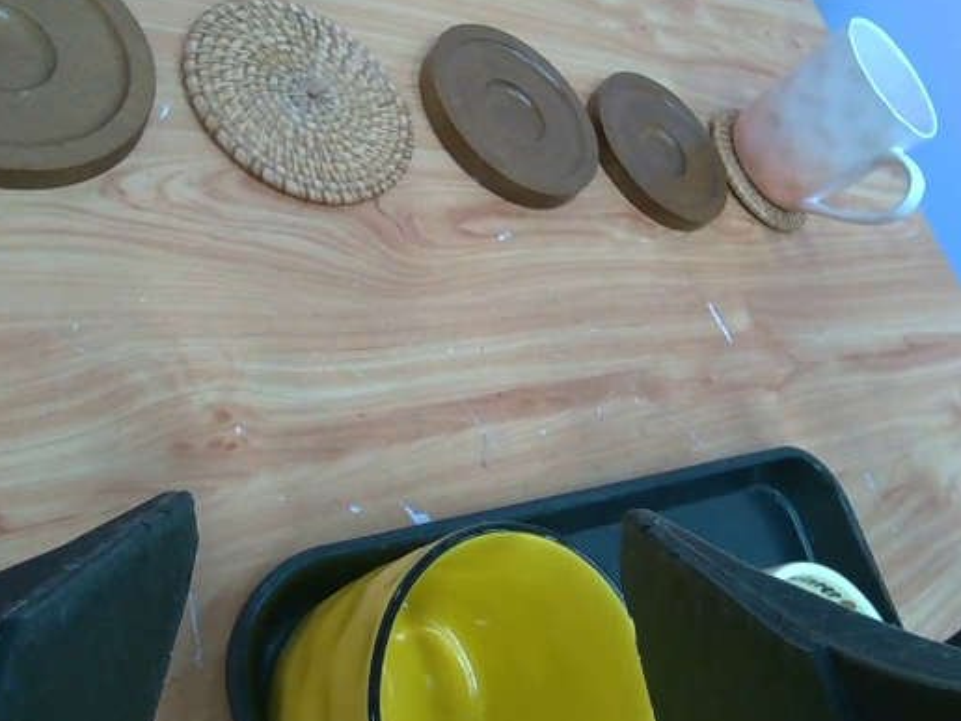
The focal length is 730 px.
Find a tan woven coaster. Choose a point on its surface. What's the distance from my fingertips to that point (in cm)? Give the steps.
Where the fingertips would meet: at (404, 518), depth: about 14.9 cm
Tan woven coaster: at (291, 95), depth: about 31.6 cm
Ahead = object depth - fingertip depth = 31.6 - 14.9 = 16.7 cm
Right of the fingertips: about -5.0 cm
Down from the fingertips: about -16.3 cm
Total distance = sqrt(ahead^2 + right^2 + down^2) = sqrt(16.7^2 + (-5.0)^2 + (-16.3)^2) = 23.9 cm
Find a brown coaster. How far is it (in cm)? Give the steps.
Position in the image: (505, 114)
Opposite edges: (436, 45), (581, 190)
Size in the image = sqrt((581 - 436)^2 + (190 - 45)^2) = 205 px
Real size: about 10.6 cm
Depth = focal length * real size / size in the image = 730 * 10.6 / 205 = 37.7 cm
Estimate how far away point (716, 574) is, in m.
0.10
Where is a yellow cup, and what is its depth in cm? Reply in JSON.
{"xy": [460, 705], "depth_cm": 25.0}
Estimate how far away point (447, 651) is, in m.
0.25
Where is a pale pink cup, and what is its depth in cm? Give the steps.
Position in the image: (846, 114)
Opposite edges: (790, 73), (908, 214)
Size in the image = sqrt((908 - 790)^2 + (214 - 73)^2) = 184 px
Real size: about 11.5 cm
Depth = focal length * real size / size in the image = 730 * 11.5 / 184 = 45.6 cm
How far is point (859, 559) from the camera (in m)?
0.38
